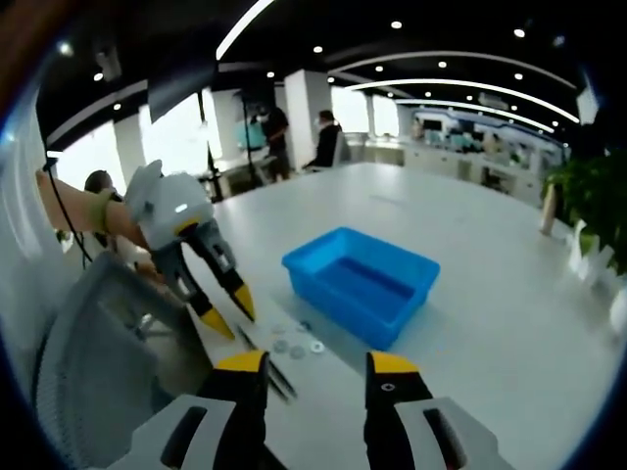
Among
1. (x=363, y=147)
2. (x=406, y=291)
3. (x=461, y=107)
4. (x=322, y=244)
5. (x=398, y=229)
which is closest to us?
(x=406, y=291)

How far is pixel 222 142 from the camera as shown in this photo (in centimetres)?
328.2

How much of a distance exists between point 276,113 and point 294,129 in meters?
1.87

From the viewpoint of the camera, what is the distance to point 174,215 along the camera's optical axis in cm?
14.9

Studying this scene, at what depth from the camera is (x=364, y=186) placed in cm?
71.2

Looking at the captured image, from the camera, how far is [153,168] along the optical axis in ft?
0.45

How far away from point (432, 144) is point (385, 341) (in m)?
5.12

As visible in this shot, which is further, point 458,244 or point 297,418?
point 458,244

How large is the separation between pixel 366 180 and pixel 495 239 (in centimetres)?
54.8

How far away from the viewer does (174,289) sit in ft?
0.61

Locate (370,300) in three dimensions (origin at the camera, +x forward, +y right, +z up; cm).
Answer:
(26.0, 7.0, -6.4)

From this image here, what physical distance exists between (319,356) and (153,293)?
0.24 meters

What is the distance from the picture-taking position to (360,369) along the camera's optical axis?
0.598 ft

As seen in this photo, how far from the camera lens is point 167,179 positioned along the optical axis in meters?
0.15

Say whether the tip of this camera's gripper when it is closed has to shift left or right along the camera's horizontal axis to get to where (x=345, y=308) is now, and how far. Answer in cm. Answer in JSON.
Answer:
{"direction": "right", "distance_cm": 2.5}

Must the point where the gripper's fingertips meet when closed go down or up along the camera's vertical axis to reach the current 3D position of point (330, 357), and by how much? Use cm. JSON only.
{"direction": "down", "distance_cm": 5.0}

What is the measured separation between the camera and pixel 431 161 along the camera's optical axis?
85.01 inches

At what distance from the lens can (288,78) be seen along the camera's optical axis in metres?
3.05

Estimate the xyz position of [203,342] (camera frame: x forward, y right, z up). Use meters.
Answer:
(0.215, -0.141, -0.114)

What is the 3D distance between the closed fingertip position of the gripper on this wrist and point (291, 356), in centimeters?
9.7

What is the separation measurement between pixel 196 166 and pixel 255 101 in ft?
3.91

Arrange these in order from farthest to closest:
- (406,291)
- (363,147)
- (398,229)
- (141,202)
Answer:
(363,147), (398,229), (406,291), (141,202)

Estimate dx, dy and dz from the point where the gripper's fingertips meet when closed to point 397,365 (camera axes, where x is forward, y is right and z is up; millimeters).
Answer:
(-48, 32, 11)

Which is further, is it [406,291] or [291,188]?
[291,188]

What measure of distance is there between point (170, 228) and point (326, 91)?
437.6cm

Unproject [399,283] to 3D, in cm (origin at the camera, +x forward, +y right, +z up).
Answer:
(27.1, 11.4, -4.5)

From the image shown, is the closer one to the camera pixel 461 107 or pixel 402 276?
pixel 402 276
